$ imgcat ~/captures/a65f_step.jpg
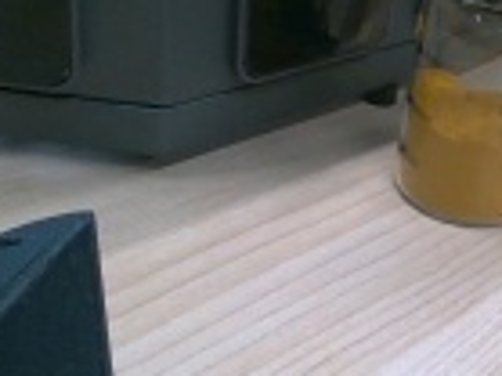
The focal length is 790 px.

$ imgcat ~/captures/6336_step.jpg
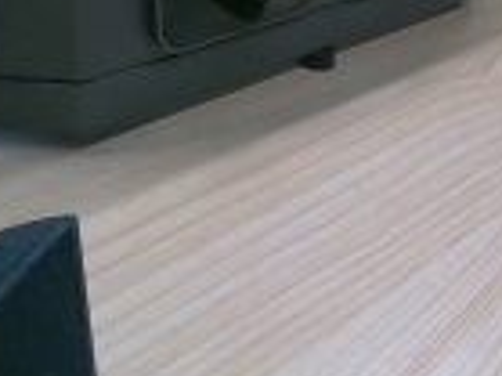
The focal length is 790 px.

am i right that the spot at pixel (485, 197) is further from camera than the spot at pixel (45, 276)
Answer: yes
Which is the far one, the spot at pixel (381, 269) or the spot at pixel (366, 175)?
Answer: the spot at pixel (366, 175)
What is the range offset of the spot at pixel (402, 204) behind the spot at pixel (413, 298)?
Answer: 1.9 inches
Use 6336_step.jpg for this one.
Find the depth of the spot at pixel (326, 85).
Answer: 15.8 inches
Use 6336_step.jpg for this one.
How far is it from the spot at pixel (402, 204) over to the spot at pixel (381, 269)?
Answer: 1.7 inches
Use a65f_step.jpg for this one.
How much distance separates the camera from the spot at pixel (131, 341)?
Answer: 10.4 inches
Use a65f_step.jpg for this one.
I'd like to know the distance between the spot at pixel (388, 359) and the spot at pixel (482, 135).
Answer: 4.1 inches
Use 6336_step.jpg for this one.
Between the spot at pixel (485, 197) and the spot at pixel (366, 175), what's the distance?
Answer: 2.0 inches
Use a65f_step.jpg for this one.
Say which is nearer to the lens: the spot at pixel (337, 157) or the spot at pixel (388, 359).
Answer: the spot at pixel (388, 359)
